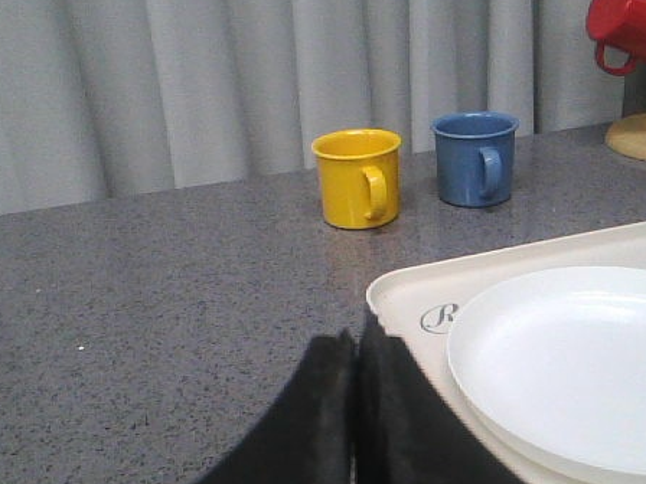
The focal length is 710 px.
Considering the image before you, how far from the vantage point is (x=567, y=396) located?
0.37m

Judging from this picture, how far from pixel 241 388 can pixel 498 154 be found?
31.7 centimetres

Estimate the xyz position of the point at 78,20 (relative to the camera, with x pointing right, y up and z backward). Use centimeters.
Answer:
(-23.0, 20.9, -68.1)

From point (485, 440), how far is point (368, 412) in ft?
0.87

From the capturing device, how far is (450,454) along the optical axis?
81 mm

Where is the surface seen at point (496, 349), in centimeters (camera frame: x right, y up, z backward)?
(10.4, -6.4, -42.0)

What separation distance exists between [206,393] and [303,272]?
15.5cm

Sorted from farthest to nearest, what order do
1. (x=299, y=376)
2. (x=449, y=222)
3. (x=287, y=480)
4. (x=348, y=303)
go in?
(x=449, y=222), (x=348, y=303), (x=299, y=376), (x=287, y=480)

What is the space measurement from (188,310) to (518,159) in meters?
0.40

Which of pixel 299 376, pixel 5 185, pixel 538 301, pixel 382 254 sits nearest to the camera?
pixel 299 376

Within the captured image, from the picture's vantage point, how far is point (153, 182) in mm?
757

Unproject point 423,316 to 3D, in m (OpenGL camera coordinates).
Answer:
(0.066, -0.049, -0.465)

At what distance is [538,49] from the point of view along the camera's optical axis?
0.79 m

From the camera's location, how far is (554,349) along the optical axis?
1.358 feet

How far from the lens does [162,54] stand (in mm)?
689

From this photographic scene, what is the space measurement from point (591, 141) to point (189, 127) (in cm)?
43.5

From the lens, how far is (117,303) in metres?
0.53

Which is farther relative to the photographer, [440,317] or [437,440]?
[440,317]

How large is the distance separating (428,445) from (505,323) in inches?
14.61

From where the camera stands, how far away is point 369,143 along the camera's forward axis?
24.84 inches

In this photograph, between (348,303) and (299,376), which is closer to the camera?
(299,376)

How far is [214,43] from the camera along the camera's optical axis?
0.70m

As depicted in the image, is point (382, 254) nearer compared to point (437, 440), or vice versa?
point (437, 440)
